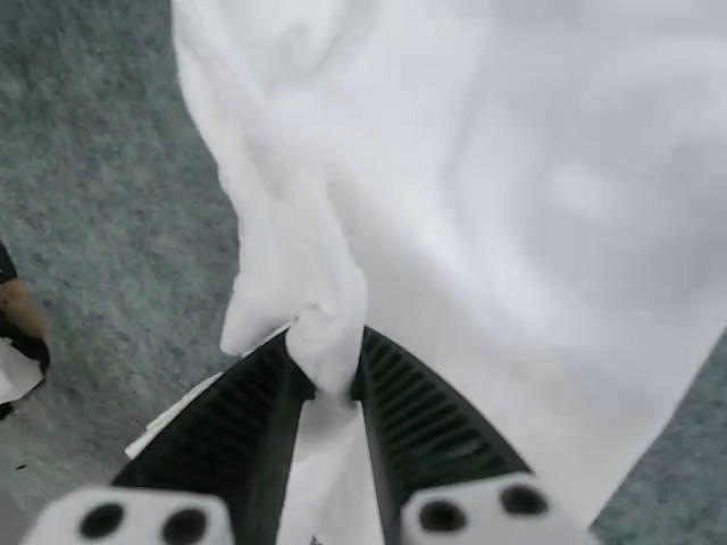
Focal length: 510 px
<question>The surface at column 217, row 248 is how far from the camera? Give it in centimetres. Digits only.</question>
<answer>16.1</answer>
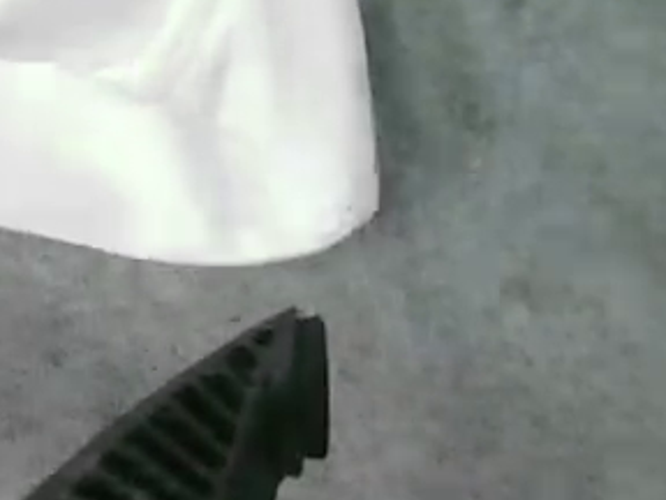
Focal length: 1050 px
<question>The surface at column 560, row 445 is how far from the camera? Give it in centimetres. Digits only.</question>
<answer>18.2</answer>
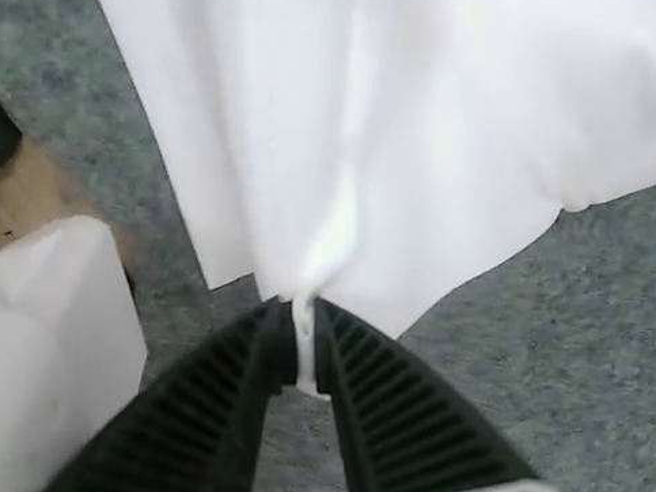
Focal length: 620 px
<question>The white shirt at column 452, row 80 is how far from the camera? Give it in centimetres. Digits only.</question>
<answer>15.0</answer>
